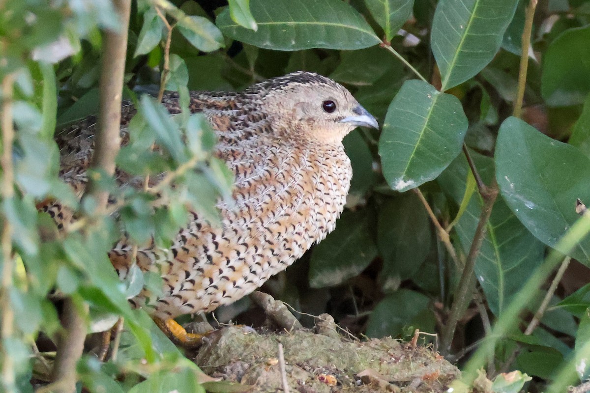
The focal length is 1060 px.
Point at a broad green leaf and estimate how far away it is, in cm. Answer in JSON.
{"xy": [498, 239], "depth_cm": 38.0}
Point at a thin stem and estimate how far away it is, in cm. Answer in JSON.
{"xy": [469, 269], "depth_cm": 36.3}
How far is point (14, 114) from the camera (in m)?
0.218
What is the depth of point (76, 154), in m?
0.336
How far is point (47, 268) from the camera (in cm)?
22.6
